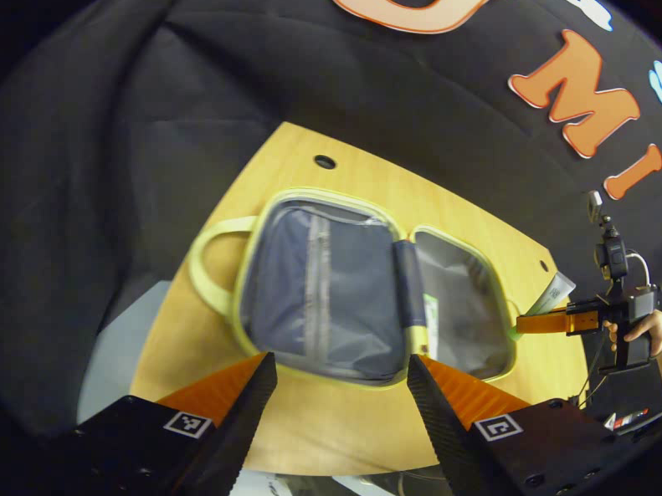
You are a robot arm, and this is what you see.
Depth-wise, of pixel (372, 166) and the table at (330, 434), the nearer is the table at (330, 434).
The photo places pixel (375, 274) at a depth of 377 millimeters.
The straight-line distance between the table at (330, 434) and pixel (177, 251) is 856 millimeters.
